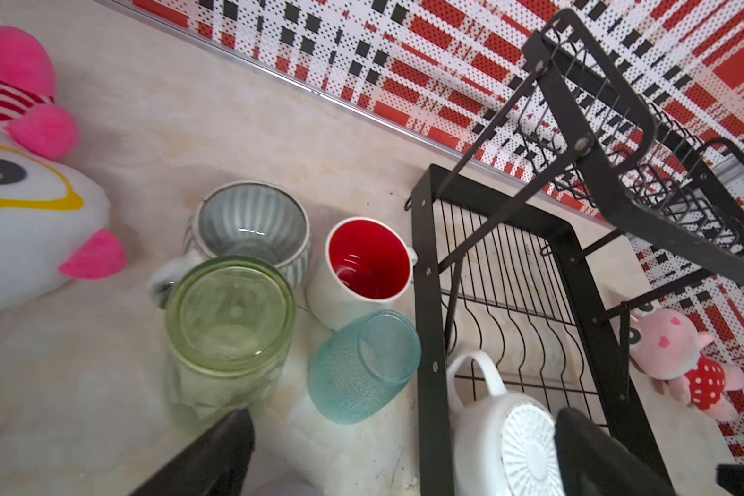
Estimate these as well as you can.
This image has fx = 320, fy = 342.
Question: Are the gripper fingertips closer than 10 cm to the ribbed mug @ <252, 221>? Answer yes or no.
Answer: No

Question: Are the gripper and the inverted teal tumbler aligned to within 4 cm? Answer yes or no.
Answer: No

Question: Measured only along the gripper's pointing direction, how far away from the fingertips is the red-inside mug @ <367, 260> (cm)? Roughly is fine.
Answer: Still 24 cm.

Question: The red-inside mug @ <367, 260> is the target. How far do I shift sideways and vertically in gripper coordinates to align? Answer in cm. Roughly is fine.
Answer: Shift 4 cm left and 8 cm down.

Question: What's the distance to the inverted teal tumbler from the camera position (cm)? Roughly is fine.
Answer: Around 22 cm.

